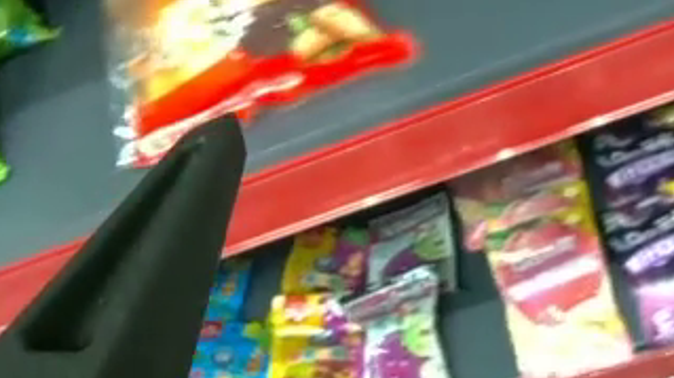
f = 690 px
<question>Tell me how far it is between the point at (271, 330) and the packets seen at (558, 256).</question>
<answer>13.3 in</answer>
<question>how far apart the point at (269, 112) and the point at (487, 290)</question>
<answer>15.7 in</answer>
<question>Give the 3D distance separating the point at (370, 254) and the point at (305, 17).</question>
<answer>18.4 in</answer>
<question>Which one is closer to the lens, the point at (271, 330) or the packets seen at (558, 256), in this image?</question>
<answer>the packets seen at (558, 256)</answer>
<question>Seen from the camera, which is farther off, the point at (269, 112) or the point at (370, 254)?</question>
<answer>the point at (370, 254)</answer>
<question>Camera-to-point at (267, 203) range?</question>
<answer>15.1 in</answer>
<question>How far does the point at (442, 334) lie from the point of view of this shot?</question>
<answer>28.1 in</answer>
